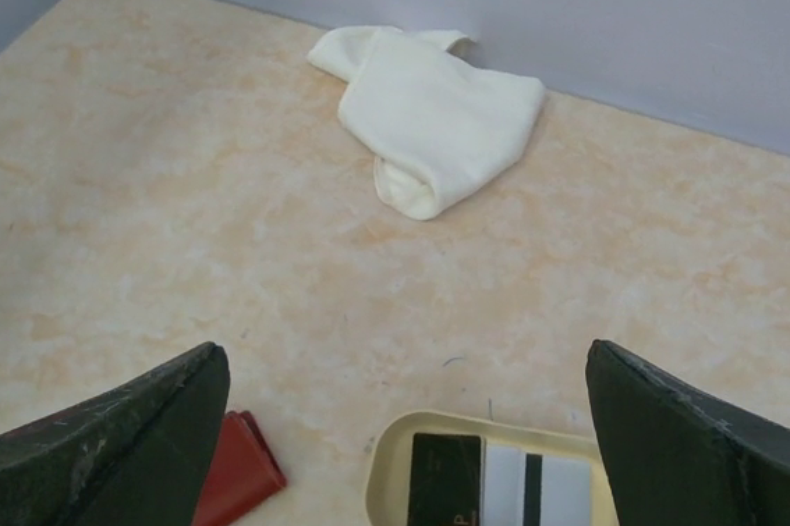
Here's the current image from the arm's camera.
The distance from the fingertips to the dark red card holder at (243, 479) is 0.356 m.
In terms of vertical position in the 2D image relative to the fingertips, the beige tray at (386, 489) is further down.
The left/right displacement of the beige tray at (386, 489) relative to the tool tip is 0.024 m left.
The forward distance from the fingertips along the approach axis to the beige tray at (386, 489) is 0.088 m.
